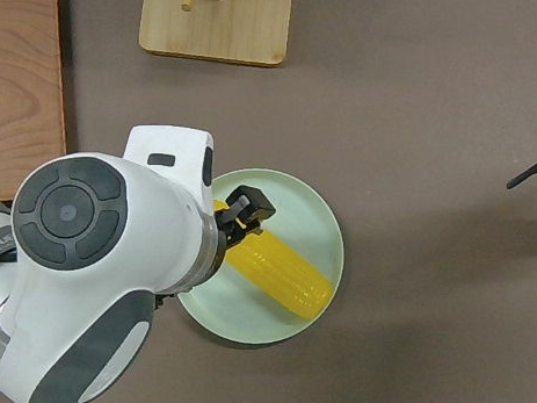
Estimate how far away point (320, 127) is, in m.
0.868
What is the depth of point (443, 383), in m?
0.843
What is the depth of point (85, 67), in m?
0.873
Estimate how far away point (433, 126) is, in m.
0.869
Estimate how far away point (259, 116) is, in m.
0.870
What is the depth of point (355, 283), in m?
0.848
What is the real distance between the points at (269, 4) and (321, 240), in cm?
26.6
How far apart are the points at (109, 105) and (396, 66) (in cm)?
31.9
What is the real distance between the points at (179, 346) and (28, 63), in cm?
34.8
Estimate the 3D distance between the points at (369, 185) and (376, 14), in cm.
19.4
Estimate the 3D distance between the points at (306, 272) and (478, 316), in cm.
19.6
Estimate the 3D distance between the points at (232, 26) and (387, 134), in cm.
20.7
